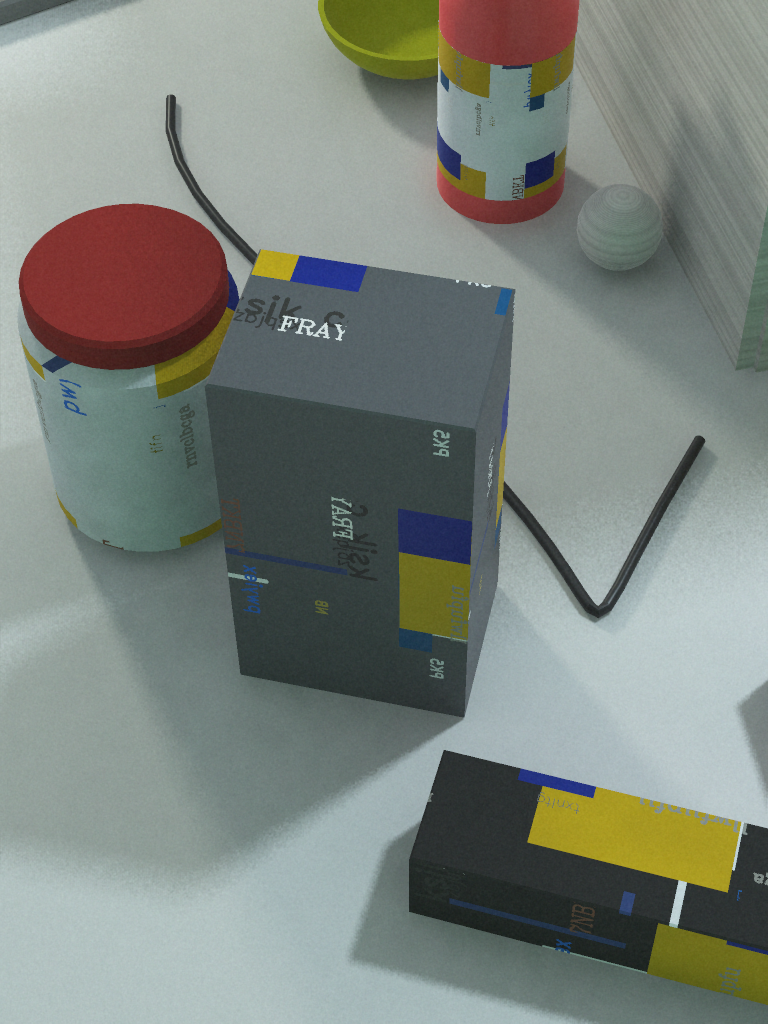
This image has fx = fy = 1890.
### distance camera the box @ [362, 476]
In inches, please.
24.9 inches

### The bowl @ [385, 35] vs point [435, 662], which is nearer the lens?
point [435, 662]

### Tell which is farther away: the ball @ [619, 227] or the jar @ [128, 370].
the ball

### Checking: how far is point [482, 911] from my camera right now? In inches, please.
26.1 inches

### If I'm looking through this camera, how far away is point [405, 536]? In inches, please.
25.6 inches

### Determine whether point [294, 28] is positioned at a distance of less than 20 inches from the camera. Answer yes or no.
no

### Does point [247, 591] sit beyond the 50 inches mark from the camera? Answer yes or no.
no

